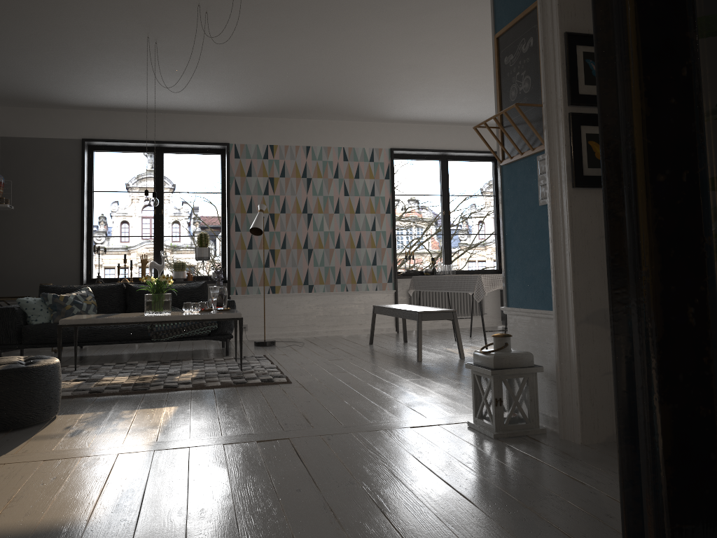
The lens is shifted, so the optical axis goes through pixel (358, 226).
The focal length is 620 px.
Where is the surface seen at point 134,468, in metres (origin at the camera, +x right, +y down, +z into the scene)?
(-0.95, 1.02, 2.63)

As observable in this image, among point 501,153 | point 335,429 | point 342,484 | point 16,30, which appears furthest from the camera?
point 16,30

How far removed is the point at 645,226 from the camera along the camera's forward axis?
0.50 metres

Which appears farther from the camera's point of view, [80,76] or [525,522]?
[80,76]

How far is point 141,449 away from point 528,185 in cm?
234

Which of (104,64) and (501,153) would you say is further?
(104,64)

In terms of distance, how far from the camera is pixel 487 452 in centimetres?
273

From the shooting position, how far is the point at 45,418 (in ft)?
11.5

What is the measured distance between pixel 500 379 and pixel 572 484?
0.75 metres

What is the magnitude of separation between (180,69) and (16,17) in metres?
1.67

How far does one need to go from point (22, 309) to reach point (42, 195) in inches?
79.1

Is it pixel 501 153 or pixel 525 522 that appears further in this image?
pixel 501 153

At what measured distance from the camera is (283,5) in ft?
16.5

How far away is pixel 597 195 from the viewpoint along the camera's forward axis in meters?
2.95

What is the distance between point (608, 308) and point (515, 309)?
0.57 meters

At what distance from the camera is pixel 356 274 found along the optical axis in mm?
8631

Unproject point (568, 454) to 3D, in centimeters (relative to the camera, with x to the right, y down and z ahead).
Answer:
(91, 98, 267)

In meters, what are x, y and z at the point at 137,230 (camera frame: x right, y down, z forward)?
(-13.29, 0.21, 37.26)

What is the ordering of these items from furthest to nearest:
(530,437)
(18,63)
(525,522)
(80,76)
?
(80,76) → (18,63) → (530,437) → (525,522)

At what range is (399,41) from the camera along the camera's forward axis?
5865 millimetres

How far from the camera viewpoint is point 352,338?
26.6 feet

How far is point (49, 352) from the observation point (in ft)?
23.9

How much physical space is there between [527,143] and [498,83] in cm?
55
